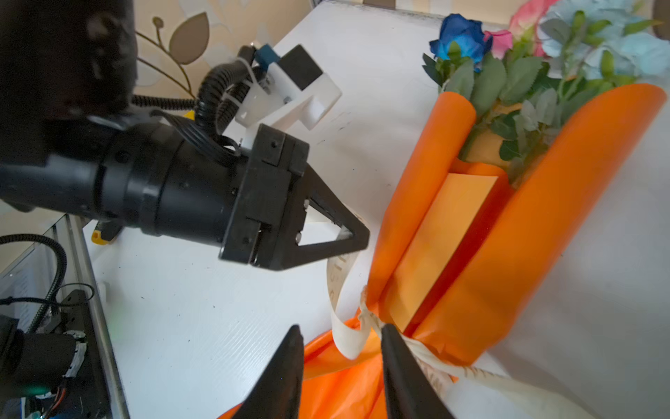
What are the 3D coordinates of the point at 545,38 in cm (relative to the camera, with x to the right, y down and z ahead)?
(24.1, -18.4, 27.8)

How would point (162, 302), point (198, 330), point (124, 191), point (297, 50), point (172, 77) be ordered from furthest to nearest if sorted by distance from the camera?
1. point (172, 77)
2. point (162, 302)
3. point (198, 330)
4. point (297, 50)
5. point (124, 191)

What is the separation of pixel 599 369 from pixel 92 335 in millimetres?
564

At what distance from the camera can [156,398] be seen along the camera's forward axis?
268mm

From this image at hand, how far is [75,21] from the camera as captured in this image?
3.40 inches

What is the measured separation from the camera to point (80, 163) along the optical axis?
0.368 ft

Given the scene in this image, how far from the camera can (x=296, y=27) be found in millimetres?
557

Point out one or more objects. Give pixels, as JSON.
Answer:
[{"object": "cream ribbon", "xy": [338, 282]}]

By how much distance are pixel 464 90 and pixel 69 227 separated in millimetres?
725

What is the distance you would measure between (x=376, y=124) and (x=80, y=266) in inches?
21.42

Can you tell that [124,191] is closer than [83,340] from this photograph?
Yes

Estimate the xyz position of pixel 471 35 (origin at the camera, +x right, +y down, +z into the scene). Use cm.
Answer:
(14.9, -18.1, 26.9)

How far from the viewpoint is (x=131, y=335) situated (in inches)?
12.41

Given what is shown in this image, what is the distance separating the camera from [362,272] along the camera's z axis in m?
0.262

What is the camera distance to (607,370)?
177 millimetres

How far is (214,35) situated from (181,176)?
55.3cm

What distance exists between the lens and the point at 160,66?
480 mm

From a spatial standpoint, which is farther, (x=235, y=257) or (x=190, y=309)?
(x=190, y=309)
